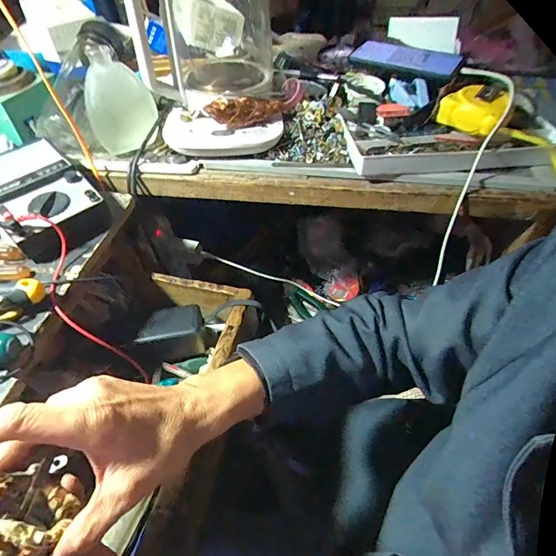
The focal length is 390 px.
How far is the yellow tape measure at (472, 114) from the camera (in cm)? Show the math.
Endpoints: (440, 100), (501, 117)
Real size ≈ 8.3 cm
Size in the image = √((501 − 440)² + (117 − 100)²) = 63 px
Distance = focal length × real size / size in the image = 390 × 8.3 / 63 = 51.4 cm
